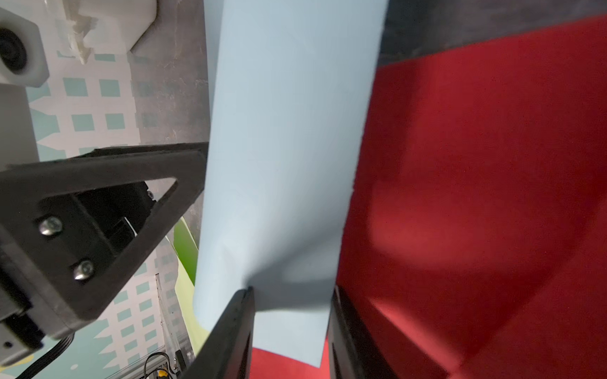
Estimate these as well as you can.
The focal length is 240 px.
<question>Depth reading at the surface at x=265, y=19?</question>
<answer>Roughly 5.9 centimetres.</answer>
<question>Estimate the distance from the camera to the surface at x=270, y=320.</question>
<answer>Roughly 9.4 centimetres.</answer>
<question>Distance of the surface at x=128, y=94 from camera < 21 centimetres?</question>
<answer>No.</answer>
<question>Can you tell how far the surface at x=424, y=105 is from the camera?</question>
<answer>Roughly 6.3 centimetres.</answer>
<question>Give me the depth of the surface at x=328, y=305.</question>
<answer>Roughly 8.9 centimetres.</answer>
